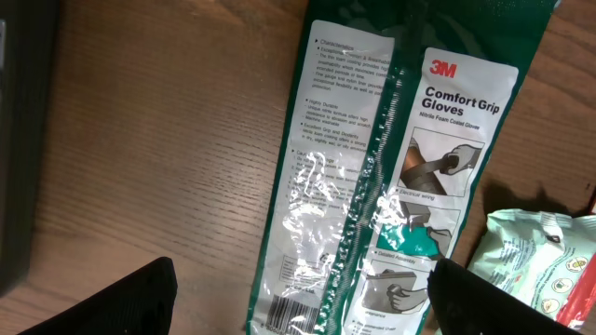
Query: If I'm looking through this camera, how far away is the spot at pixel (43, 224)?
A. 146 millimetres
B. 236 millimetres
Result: B
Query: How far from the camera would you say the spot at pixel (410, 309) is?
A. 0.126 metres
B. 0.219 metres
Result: B
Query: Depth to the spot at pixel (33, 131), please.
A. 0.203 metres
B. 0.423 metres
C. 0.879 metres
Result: A
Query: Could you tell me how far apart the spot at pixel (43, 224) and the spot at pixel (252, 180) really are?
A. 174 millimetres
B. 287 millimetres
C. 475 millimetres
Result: A
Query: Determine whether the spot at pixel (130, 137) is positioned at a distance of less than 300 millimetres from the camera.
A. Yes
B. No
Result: A
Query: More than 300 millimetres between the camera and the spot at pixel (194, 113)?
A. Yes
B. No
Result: B
